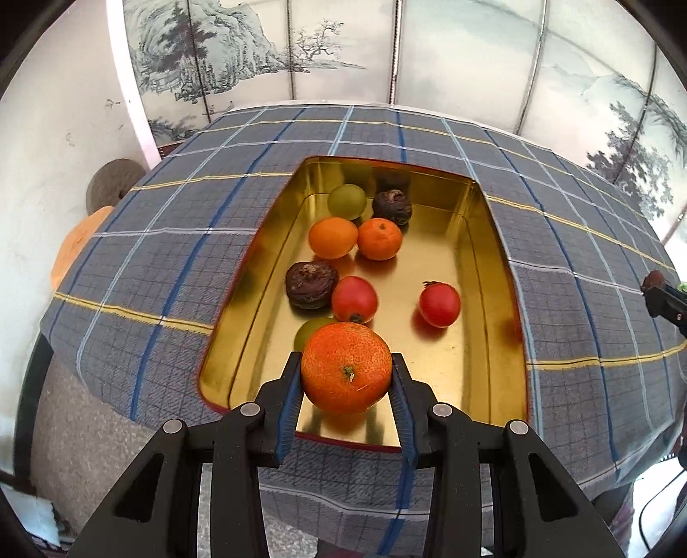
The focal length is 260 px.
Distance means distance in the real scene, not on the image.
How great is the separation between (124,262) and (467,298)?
36.2 cm

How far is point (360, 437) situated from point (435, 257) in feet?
0.538

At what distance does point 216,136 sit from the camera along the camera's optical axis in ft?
1.355

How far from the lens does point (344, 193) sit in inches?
9.06

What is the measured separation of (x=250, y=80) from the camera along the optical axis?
889 millimetres

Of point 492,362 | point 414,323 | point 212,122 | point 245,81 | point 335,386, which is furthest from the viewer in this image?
point 245,81

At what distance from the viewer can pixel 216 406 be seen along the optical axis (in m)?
0.109

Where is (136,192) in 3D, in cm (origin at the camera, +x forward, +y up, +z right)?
(31.5, 16.3, -34.5)

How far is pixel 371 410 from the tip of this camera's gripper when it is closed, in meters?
0.053

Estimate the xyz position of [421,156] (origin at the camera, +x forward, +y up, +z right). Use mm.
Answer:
(346, 199, 115)

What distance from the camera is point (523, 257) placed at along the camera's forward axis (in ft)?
0.767

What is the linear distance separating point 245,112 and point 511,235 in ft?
2.024

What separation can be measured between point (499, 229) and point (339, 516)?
0.309m

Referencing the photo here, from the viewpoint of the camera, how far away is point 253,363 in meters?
0.172

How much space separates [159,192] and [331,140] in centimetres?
28.1

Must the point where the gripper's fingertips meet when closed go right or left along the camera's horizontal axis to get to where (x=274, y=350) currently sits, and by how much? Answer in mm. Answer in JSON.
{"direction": "left", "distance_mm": 49}

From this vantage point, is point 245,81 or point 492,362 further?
point 245,81

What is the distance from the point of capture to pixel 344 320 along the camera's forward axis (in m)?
0.173

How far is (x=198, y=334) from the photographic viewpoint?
7.16 inches

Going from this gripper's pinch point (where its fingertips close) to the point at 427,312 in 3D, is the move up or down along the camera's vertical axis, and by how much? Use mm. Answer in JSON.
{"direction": "up", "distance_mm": 20}

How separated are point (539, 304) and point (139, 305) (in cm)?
38.0

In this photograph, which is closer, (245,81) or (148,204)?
(148,204)

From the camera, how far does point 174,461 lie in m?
0.049

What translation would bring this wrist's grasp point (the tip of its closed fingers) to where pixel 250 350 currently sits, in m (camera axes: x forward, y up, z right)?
(0.046, -0.008, -0.066)

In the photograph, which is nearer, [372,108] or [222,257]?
[222,257]

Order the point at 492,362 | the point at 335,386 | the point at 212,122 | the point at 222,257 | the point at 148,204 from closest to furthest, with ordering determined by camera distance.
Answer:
the point at 335,386 → the point at 492,362 → the point at 222,257 → the point at 148,204 → the point at 212,122

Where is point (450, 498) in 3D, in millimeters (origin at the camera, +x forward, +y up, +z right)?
(43, -48, 24)
